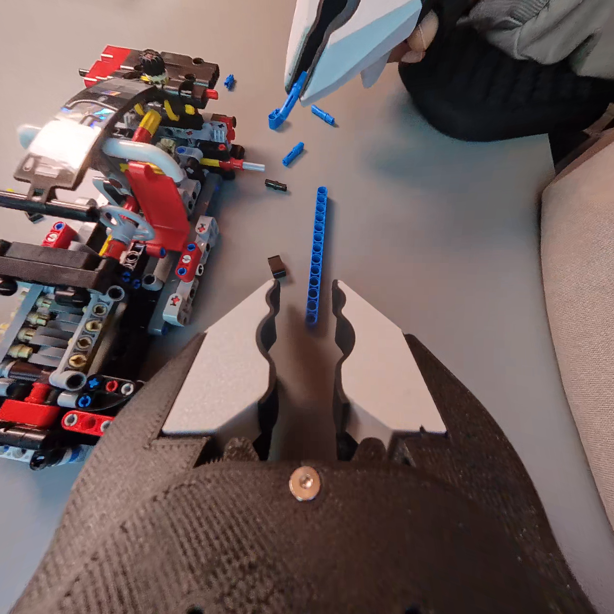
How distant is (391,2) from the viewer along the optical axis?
0.116 m

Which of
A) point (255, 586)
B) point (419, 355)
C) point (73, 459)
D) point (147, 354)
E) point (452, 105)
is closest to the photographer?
point (255, 586)

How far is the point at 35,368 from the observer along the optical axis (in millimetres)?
116

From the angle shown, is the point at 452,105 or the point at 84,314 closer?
the point at 84,314

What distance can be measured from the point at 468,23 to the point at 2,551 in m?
0.490

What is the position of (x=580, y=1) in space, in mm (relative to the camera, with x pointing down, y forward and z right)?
(-216, 182, 194)

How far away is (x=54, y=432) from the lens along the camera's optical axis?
10.6 cm

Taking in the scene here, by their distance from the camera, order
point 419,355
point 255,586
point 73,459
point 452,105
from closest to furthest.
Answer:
point 255,586 → point 419,355 → point 73,459 → point 452,105

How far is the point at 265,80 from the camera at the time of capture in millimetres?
235

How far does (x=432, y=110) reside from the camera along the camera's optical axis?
8.26 inches

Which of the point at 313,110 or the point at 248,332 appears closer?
the point at 248,332

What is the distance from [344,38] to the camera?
0.120 m

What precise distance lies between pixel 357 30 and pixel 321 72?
0.071 ft

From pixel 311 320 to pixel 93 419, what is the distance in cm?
11.4

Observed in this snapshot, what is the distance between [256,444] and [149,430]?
0.082m

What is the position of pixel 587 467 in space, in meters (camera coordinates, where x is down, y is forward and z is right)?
(0.084, 0.135, 0.147)

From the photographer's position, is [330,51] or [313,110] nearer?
[330,51]

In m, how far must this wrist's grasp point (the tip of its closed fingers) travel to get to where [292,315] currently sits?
0.023

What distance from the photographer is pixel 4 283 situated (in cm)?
10.8

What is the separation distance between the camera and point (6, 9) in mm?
259

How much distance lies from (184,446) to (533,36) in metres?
0.358

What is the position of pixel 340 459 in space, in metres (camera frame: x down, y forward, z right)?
(0.079, 0.132, 0.017)

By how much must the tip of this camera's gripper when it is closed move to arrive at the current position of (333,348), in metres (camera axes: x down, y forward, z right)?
(0.039, 0.001, 0.015)

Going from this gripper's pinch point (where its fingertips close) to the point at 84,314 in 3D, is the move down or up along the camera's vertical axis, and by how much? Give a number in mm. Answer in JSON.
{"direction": "down", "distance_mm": 18}

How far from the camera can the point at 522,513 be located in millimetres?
50

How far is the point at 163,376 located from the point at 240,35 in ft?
1.126

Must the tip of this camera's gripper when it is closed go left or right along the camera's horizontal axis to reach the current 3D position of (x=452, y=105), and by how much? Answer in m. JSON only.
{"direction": "right", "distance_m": 0.115}
